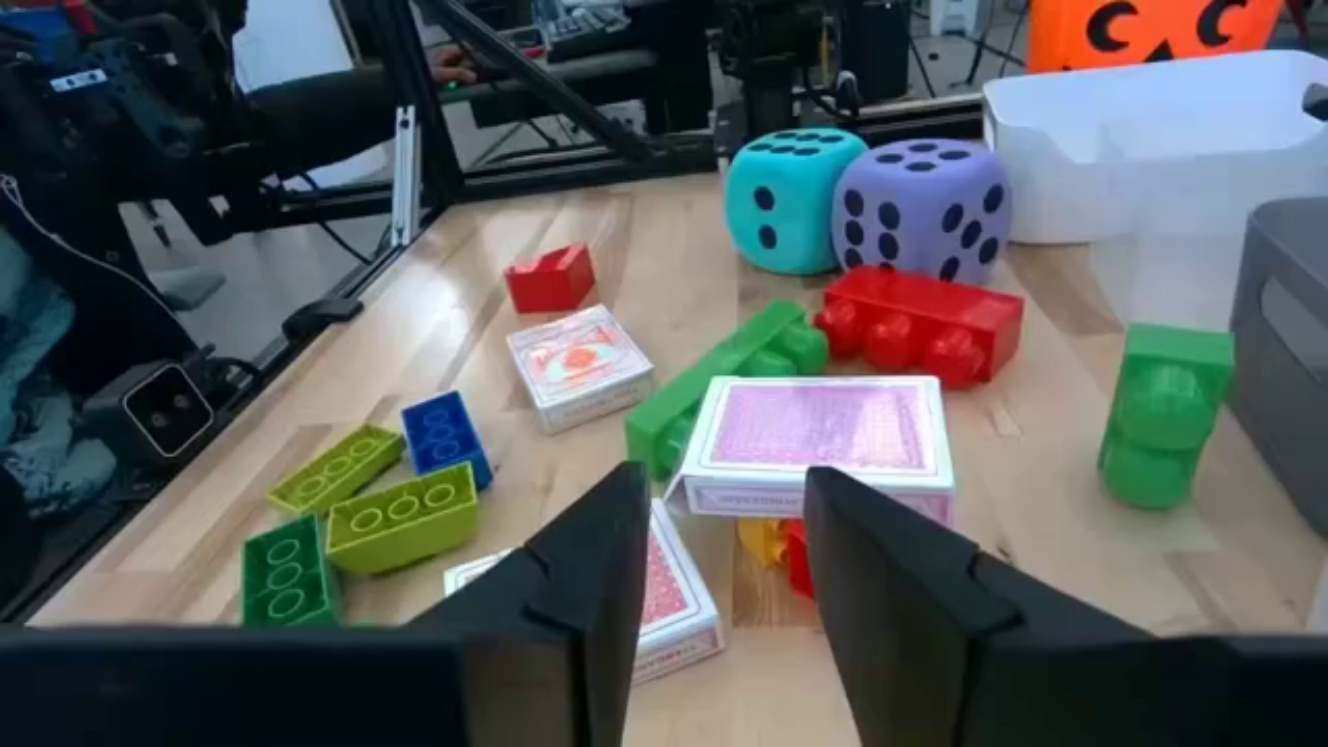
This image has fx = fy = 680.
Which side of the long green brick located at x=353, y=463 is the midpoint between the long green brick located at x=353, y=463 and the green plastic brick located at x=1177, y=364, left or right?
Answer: right
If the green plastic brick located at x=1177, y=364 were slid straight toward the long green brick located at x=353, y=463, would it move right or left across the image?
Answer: left
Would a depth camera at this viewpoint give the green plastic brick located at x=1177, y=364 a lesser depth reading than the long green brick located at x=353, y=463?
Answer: yes
